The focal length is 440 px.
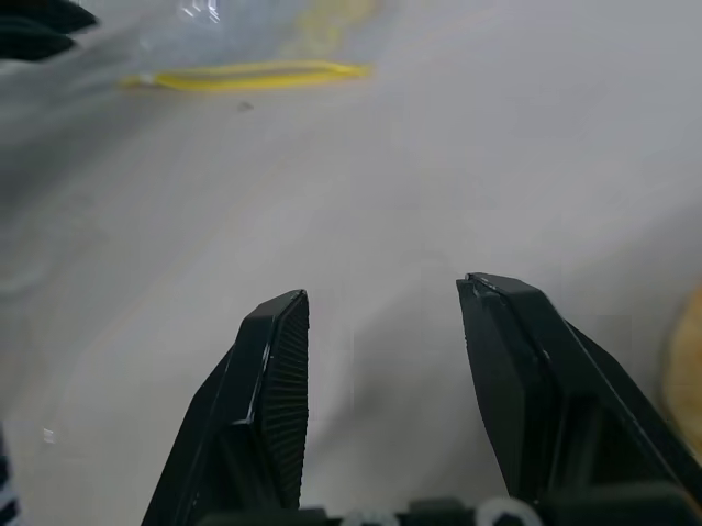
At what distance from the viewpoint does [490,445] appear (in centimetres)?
8.0

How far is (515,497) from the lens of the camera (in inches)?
2.73

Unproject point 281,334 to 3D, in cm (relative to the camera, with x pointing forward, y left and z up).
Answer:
(7.5, 1.2, -1.2)

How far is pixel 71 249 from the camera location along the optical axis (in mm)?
223

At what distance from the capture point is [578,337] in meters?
0.066

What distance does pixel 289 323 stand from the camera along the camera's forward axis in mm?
80

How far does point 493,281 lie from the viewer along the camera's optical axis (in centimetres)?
8.5

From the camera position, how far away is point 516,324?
0.070 m

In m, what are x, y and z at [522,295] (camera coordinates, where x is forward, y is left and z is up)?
(0.074, -0.029, -0.006)

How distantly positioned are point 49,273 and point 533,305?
0.759ft

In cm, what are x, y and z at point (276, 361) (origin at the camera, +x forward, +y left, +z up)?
(7.0, 1.2, -1.6)

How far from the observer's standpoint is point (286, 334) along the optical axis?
3.05 inches

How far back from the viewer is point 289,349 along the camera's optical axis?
0.255 ft

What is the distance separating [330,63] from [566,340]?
10.17 inches
